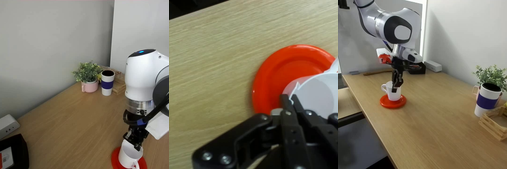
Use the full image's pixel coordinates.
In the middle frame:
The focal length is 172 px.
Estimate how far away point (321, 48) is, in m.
0.243
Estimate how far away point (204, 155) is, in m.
0.085
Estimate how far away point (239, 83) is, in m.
0.244
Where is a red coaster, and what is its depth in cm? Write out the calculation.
Pixel: (270, 77)
Endpoints: (251, 99), (317, 47)
Apparent span = √((317 − 251)² + (99 − 47)²) = 84 px
Actual span ≈ 11.5 cm
Depth = focal length × actual span / apparent span = 172 × 11.5 / 84 = 23.5 cm
